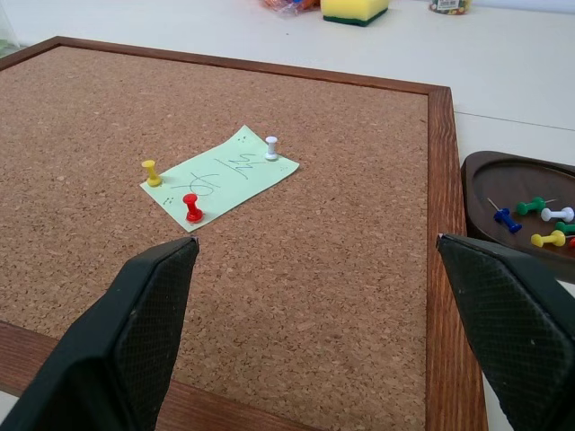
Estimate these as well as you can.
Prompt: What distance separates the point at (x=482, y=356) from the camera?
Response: Approx. 81 mm

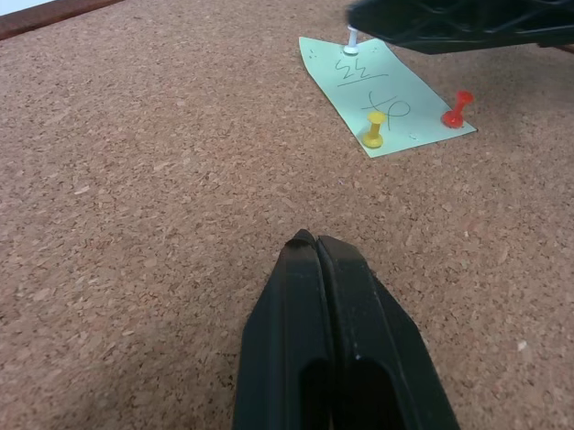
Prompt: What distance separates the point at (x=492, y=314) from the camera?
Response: Approx. 98 mm

